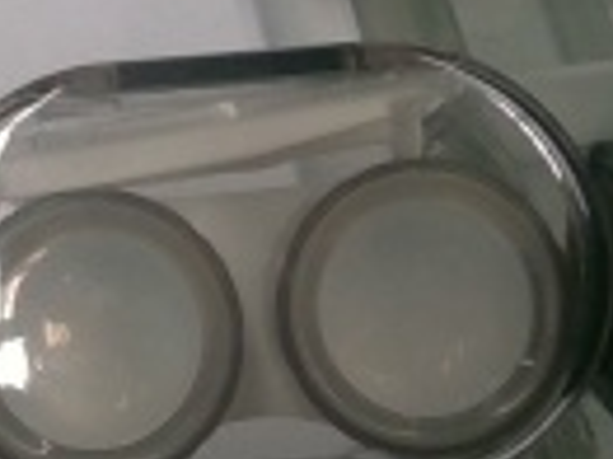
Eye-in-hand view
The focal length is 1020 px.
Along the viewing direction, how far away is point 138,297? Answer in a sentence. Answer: The camera is separated from point 138,297 by 3.0 inches.
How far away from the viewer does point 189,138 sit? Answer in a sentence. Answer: The distance between the camera and point 189,138 comes out to 3.2 inches.
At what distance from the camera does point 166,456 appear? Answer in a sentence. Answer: The range from the camera to point 166,456 is 3.0 inches.
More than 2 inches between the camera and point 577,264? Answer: Yes.
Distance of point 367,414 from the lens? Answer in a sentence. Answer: In this image, the depth of point 367,414 is roughly 3.1 inches.
